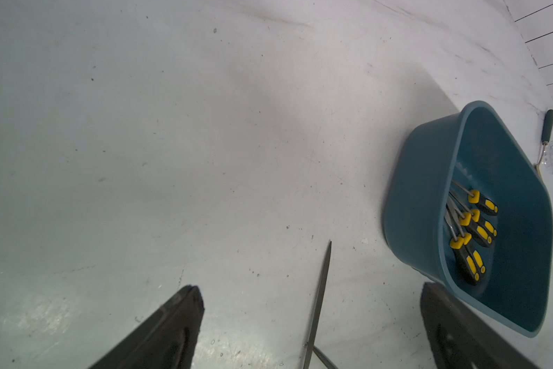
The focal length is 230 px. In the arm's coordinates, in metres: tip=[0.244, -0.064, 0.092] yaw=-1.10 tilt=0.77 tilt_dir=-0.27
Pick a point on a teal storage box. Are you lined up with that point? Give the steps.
Teal storage box: at (433, 156)
Going straight down, the gripper lands at: (240, 246)
Error right in the picture: about 0.155 m
Error up in the picture: about 0.062 m
Picture right, in the arm's axes = (cos(yaw), sin(yaw)) = (cos(-1.10), sin(-1.10)) = (0.454, -0.891)
Picture up, in the arm's axes = (-sin(yaw), cos(yaw)) = (0.891, 0.454)
Move = error right * picture right + error up * picture up = 0.155 * (0.454, -0.891) + 0.062 * (0.891, 0.454) = (0.126, -0.110) m
Target = tip + move = (0.244, -0.064) + (0.126, -0.110) = (0.370, -0.174) m
Length of the move = sqrt(0.126^2 + (-0.110)^2) = 0.167 m
Lined up (within 0.02 m)? 0.167 >= 0.02, so no
